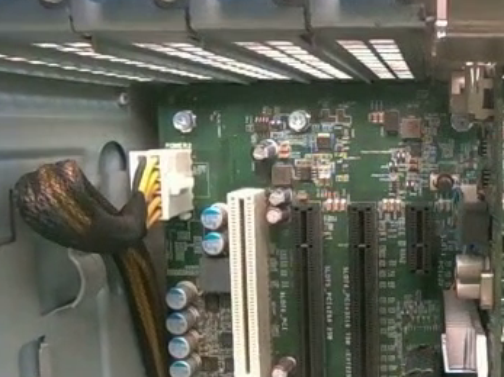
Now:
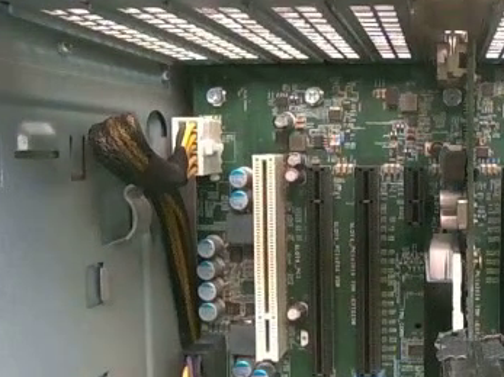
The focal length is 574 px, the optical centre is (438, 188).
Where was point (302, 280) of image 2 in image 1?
[289, 332]
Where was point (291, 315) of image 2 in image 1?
[276, 375]
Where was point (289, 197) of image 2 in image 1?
[272, 239]
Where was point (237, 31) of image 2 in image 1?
[197, 60]
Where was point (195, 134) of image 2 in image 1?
[157, 171]
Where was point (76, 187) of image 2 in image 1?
[3, 252]
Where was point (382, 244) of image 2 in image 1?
[381, 291]
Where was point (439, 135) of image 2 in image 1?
[446, 166]
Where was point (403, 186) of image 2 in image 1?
[404, 225]
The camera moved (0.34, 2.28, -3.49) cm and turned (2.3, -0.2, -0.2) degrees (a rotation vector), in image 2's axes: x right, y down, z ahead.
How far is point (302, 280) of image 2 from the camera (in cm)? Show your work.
Same point in image 1: (289, 332)
Lens distortion: small
Without the rotation = (289, 332) rotated by (-2.3, 0.2, 0.2) degrees = (289, 356)
Disparity in y = 356 - 280 = 76 px
Pixels from centre = 356 - 188 = 168 px
Depth = (focal length · move down - pixels from centre · move ahead) / disparity = (574 · 2.28 - 168 · (-3.49)) / 76 = (1308.72 - (-586.32)) / 76 = 1895.04 / 76 = 24.9 cm
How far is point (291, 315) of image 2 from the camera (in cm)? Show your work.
Same point in image 1: (276, 375)
Lens distortion: small
Without the rotation = (276, 375) rotated by (-2.3, 0.2, 0.2) degrees = (275, 400)
Disparity in y = 400 - 315 = 85 px
Pixels from centre = 400 - 188 = 212 px
Depth = (focal length · move down - pixels from centre · move ahead) / disparity = (574 · 2.28 - 212 · (-3.49)) / 85 = (1308.72 - (-739.88)) / 85 = 2048.6 / 85 = 24.1 cm
